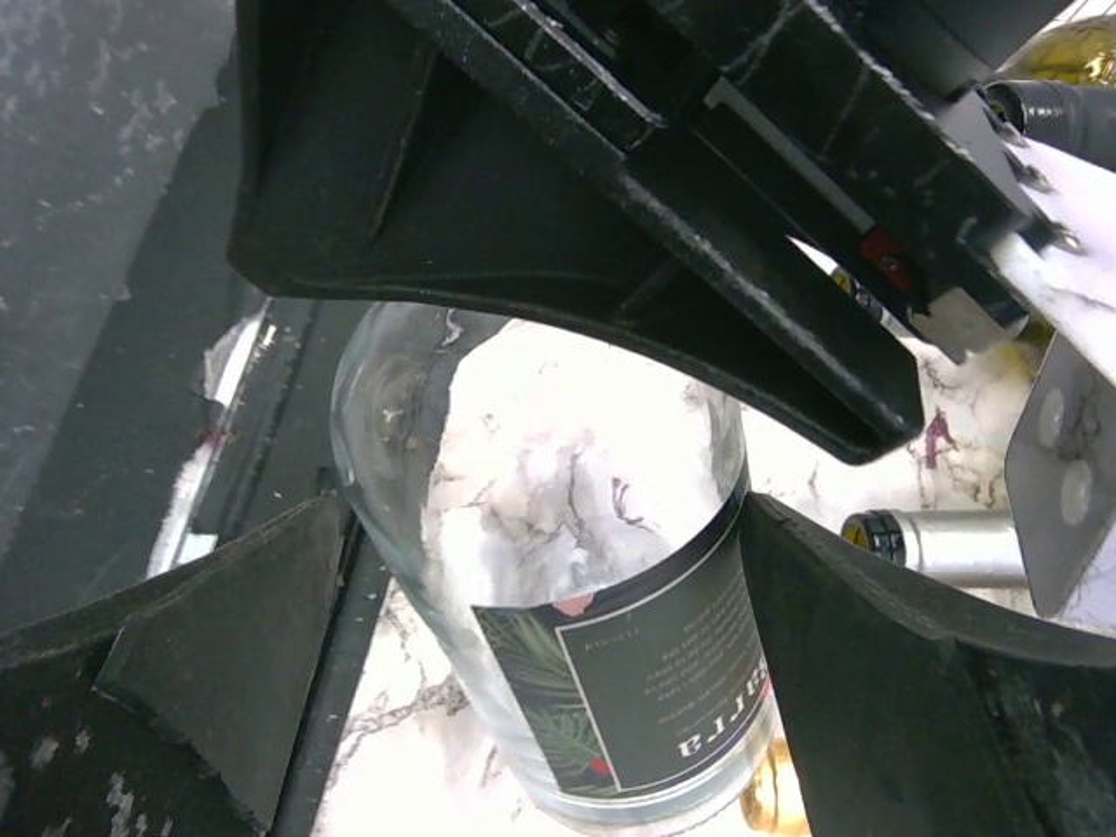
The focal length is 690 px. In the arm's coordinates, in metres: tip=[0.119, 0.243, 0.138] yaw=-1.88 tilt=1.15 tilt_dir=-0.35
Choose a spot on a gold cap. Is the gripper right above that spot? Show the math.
Gold cap: pixel (773, 806)
Spot straight below the gripper: (536, 513)
Offset right in the picture ~ 0.078 m
Offset up in the picture ~ -0.081 m
Picture right, in the arm's axes = (cos(yaw), sin(yaw)) = (cos(-1.88), sin(-1.88)) = (-0.304, -0.953)
Picture up, in the arm's axes = (-sin(yaw), cos(yaw)) = (0.953, -0.304)
Move = offset right * picture right + offset up * picture up = 0.078 * (-0.304, -0.953) + (-0.081) * (0.953, -0.304) = (-0.101, -0.050) m
Goal = tip + move = (0.119, 0.243) + (-0.101, -0.050) = (0.018, 0.193) m
Length of the move = sqrt((-0.101)**2 + (-0.050)**2) = 0.113 m
Lined up (within 0.02 m)? 0.113 >= 0.02, so no
